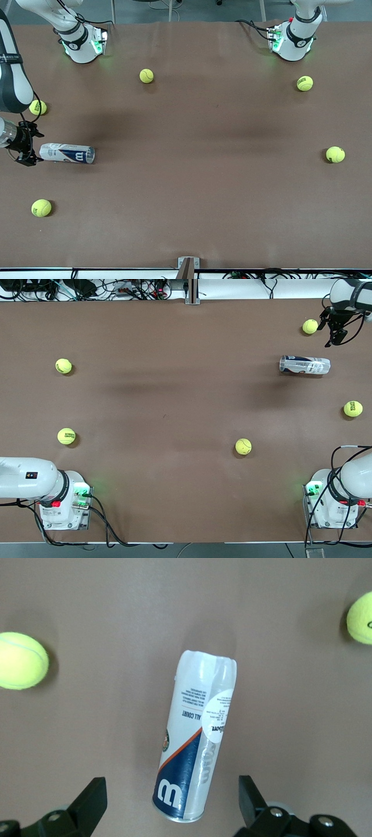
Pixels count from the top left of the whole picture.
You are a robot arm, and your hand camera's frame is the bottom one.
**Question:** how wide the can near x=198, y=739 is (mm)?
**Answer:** 68 mm

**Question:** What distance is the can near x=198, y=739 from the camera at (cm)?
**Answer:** 26.6 cm

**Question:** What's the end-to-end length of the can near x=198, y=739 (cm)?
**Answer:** 20.9 cm

